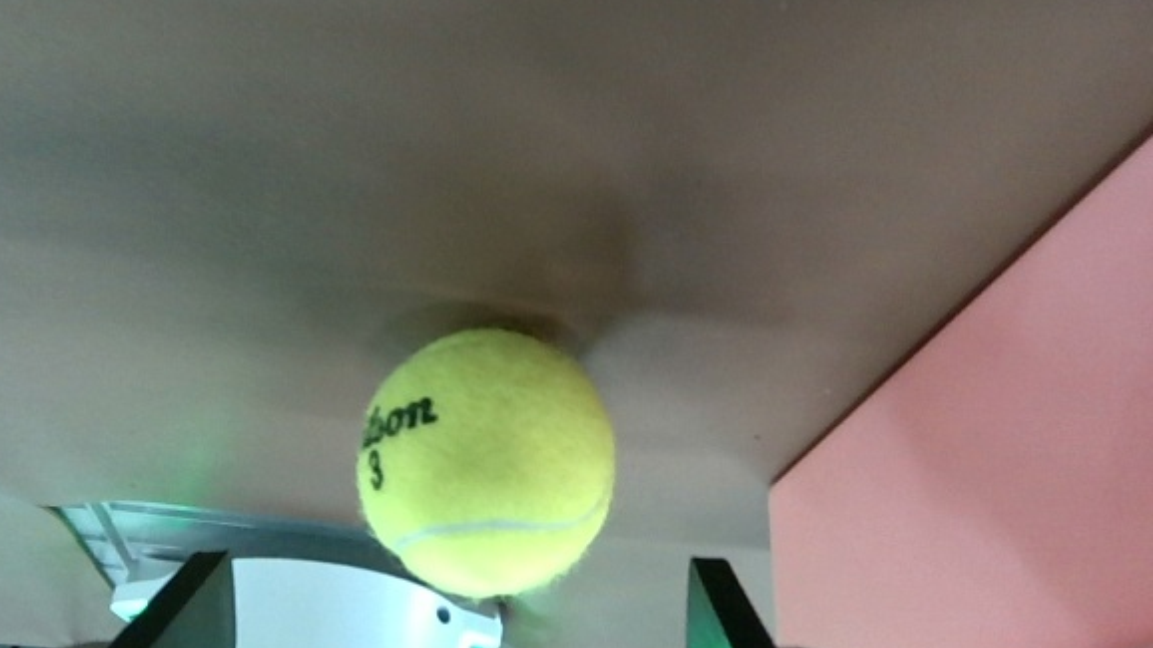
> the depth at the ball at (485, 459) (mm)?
175
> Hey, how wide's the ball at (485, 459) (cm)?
6.5
